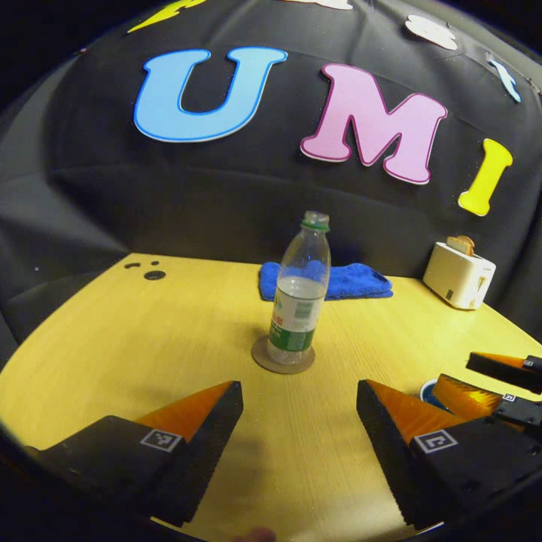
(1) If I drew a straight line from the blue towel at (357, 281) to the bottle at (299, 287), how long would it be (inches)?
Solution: 14.0 in or so.
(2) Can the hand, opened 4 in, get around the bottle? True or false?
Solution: True
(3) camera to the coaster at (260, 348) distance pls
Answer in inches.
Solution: Depth: 14.0 in.
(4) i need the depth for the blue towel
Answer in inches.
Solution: About 23.5 in from the camera.
